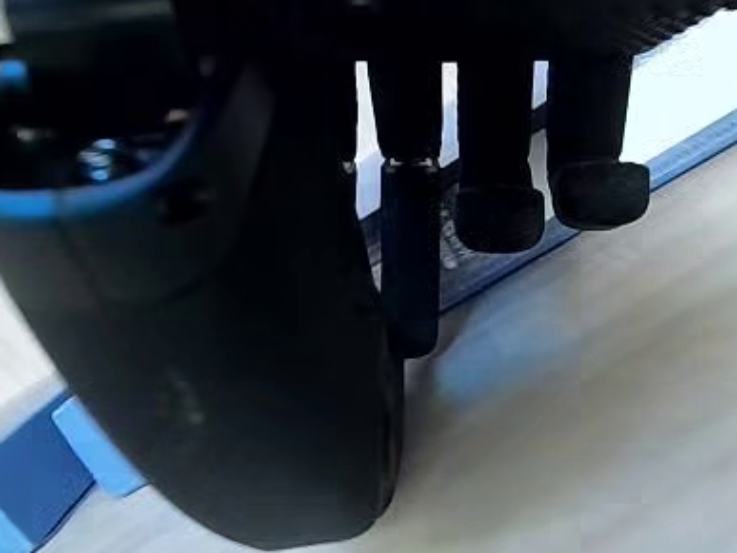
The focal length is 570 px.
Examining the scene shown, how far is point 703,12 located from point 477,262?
97 millimetres

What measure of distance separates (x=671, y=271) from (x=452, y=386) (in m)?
0.051

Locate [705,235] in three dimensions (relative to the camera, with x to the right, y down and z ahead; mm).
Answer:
(69, -8, 109)

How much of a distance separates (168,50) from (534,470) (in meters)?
0.069

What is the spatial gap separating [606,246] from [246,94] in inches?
4.08

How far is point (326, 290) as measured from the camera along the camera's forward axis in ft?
0.221

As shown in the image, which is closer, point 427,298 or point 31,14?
point 31,14

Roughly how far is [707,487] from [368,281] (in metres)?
0.047

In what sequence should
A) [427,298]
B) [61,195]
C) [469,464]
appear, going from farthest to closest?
[427,298] → [469,464] → [61,195]

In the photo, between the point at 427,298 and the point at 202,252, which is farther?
the point at 427,298

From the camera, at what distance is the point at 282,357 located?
6.7 cm

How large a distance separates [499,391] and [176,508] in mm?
57

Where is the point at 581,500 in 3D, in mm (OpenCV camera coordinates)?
(27, 28, 72)

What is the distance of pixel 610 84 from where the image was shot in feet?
0.339

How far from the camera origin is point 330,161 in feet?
0.210

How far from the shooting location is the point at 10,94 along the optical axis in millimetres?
53

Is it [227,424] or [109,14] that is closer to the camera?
[109,14]

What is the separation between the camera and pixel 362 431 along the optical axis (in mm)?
83

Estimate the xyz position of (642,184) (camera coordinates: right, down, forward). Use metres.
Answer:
(0.053, -0.018, 0.105)

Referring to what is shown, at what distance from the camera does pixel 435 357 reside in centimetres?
14.1

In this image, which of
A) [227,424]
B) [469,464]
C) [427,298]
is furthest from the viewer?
[427,298]

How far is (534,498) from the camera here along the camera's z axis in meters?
0.078

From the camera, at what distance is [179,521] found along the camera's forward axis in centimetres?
15.5
